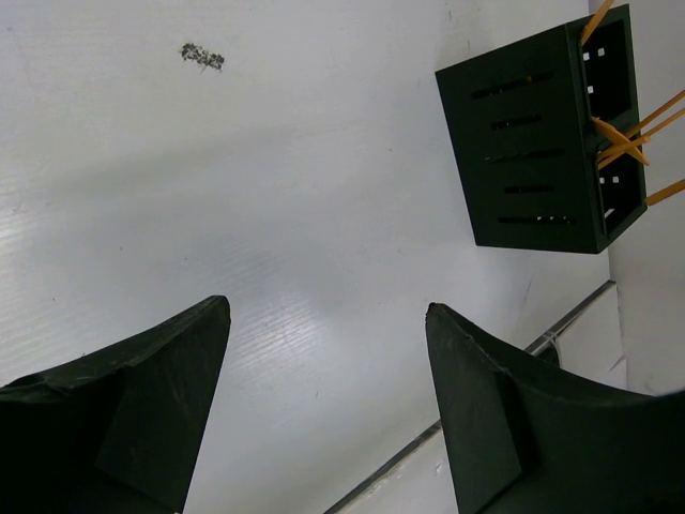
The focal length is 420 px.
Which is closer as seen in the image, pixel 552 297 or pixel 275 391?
pixel 275 391

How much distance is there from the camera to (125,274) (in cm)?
26.7

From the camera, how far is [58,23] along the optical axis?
0.775ft

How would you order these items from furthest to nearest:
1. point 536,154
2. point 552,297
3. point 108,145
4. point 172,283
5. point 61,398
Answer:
point 552,297
point 536,154
point 172,283
point 108,145
point 61,398

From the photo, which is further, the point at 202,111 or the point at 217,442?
the point at 217,442

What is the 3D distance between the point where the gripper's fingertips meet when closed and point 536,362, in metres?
0.08

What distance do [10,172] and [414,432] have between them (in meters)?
0.40

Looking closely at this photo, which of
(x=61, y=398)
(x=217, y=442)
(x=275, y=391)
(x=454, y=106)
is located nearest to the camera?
(x=61, y=398)

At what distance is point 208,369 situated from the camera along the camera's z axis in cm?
12.8

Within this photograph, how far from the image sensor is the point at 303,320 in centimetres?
34.6

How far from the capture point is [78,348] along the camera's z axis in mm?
255

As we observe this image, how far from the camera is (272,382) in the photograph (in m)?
0.33

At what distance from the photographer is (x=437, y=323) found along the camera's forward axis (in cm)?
13.1

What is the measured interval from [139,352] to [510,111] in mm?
365

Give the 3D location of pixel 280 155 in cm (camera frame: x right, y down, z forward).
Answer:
(-4.7, -8.0, 32.2)

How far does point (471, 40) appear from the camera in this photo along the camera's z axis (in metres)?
0.43

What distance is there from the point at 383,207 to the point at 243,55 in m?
0.17

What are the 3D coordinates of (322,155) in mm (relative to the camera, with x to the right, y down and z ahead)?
(-16, -86, 343)

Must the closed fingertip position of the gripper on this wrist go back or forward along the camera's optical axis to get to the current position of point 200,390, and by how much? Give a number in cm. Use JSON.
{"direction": "back", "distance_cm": 2.8}

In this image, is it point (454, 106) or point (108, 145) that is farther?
point (454, 106)

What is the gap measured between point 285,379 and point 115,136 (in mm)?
213

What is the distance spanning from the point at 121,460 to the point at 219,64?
0.28 meters

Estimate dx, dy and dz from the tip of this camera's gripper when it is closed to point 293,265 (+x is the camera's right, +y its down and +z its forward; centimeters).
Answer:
(-3.3, -1.3, 18.7)

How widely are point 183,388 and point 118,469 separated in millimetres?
31

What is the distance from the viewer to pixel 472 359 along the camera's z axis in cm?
9.5

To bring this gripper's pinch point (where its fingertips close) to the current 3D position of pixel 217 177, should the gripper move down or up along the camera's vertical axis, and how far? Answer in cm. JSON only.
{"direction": "up", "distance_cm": 7.5}

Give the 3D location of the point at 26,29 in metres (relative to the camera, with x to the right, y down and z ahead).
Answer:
(-0.173, -0.127, 0.229)
